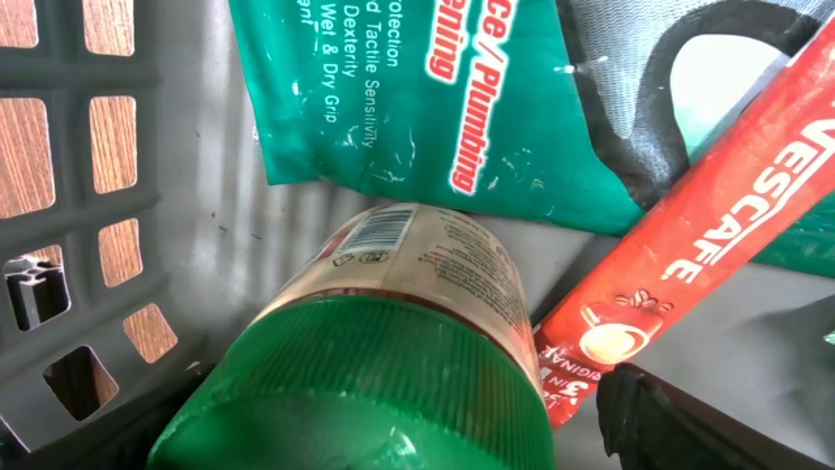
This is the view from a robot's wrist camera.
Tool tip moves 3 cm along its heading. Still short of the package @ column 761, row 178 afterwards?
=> no
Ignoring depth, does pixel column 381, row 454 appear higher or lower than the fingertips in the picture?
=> lower
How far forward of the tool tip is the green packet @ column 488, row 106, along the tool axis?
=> about 2.9 cm
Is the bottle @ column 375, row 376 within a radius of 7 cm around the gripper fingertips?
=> yes
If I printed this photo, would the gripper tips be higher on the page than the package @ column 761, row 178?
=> no
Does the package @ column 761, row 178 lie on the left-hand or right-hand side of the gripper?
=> right
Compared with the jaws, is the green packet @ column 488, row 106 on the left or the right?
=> right
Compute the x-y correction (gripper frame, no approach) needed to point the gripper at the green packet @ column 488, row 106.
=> right 1.7 cm, then up 5.6 cm
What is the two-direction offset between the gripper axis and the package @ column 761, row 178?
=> right 7.5 cm, then up 4.4 cm
